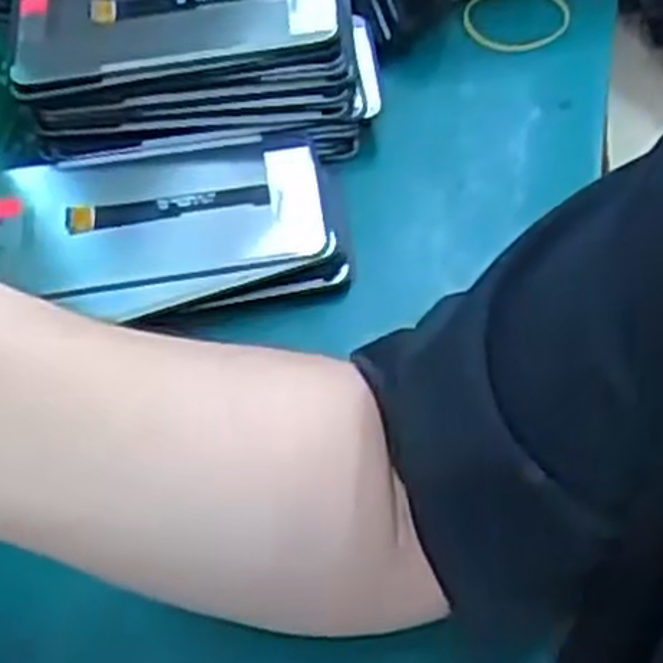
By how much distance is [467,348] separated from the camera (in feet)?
1.066

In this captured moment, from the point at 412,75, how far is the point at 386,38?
1.01 inches

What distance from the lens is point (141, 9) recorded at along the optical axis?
503mm

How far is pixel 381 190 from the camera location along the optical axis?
1.726 feet

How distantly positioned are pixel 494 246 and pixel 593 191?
0.172 meters

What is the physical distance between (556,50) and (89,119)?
0.857 feet

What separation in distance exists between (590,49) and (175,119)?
23.7cm

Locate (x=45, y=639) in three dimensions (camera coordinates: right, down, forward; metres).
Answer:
(-0.113, 0.122, 0.427)

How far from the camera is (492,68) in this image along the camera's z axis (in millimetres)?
577

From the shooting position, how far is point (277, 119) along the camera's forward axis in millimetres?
519

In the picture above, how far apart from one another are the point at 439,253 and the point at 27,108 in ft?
0.696

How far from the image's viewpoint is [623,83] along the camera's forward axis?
0.643 meters

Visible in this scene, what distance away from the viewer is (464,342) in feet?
1.069

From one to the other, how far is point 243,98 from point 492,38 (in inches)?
6.49

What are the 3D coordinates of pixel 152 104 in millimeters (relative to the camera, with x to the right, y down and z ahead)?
(-87, -111, 509)

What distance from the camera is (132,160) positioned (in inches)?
20.67

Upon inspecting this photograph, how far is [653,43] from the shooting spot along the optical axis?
25.45 inches

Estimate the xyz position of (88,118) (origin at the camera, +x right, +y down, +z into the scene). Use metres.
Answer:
(-0.119, -0.105, 0.516)
